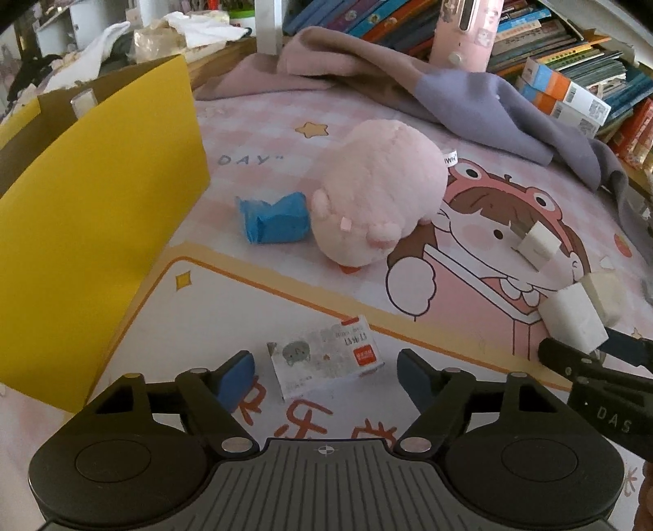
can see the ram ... No.
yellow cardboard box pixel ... (101, 204)
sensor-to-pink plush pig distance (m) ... 0.153
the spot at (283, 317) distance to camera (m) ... 0.176
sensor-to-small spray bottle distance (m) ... Small spray bottle not visible.
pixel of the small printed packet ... (326, 358)
